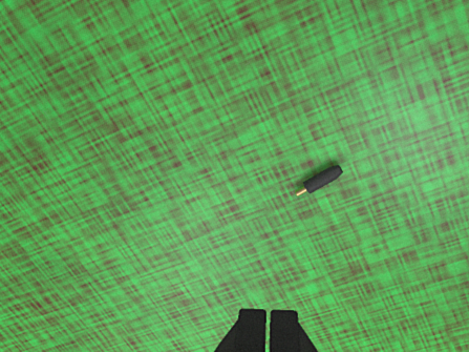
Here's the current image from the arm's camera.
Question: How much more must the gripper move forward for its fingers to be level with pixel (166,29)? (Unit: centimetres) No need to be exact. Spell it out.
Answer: twenty-five centimetres

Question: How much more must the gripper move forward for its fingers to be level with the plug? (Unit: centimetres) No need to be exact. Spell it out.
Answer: twenty-seven centimetres

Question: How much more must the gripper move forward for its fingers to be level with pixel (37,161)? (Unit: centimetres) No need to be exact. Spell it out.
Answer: twenty-eight centimetres

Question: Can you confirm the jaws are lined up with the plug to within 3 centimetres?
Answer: no

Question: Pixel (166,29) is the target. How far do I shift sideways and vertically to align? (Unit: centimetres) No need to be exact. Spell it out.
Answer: eight centimetres left / ten centimetres up

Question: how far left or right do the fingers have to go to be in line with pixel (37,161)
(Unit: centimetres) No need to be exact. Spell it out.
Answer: twenty centimetres left

